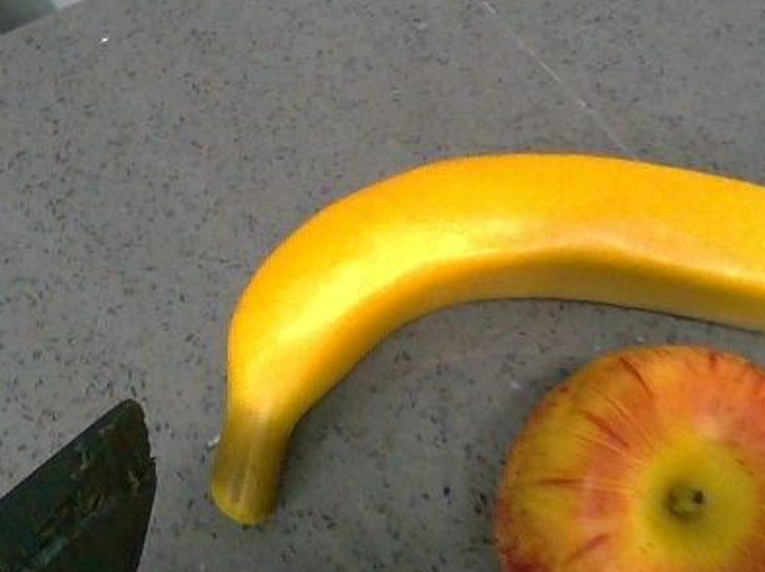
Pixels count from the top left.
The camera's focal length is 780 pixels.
**If you listed the objects in the order a Hebrew reader scans a line, which comes last, the apple near <655, 549> or the banana near <516, 226>?**
The banana.

**Assuming grippers parked at each side edge of the image and the closer one picks things up, will the left gripper pick up the apple near <655, 549>?**
No.

